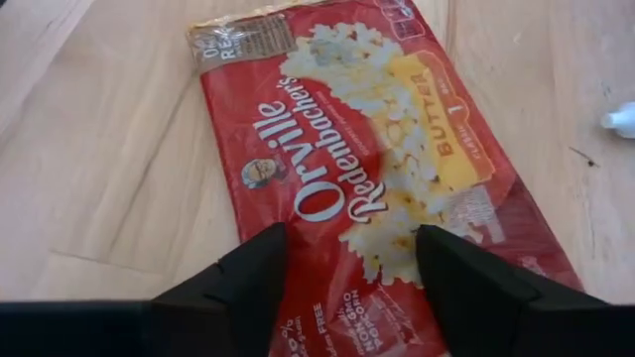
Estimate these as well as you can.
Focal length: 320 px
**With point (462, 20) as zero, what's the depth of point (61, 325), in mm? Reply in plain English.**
That's about -97 millimetres.

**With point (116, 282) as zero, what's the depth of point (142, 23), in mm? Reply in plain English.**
That's about 31 millimetres.

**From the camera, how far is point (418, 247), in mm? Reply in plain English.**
Approximately 100 millimetres.

